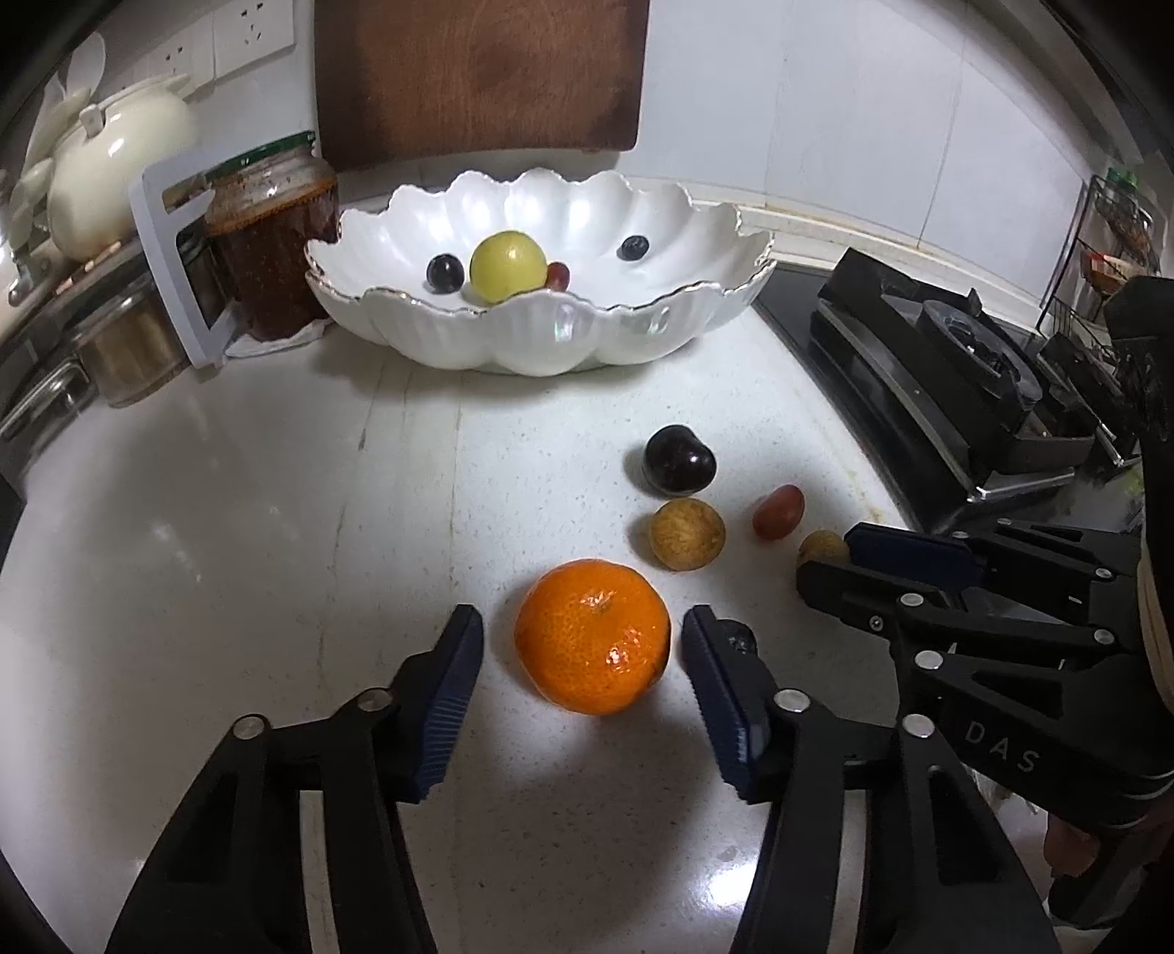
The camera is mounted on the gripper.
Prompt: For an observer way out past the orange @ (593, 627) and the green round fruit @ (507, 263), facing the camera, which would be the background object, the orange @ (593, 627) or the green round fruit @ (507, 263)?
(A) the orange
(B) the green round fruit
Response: A

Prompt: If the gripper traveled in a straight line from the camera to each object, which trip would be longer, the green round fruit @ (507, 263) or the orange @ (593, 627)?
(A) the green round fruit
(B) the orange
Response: A

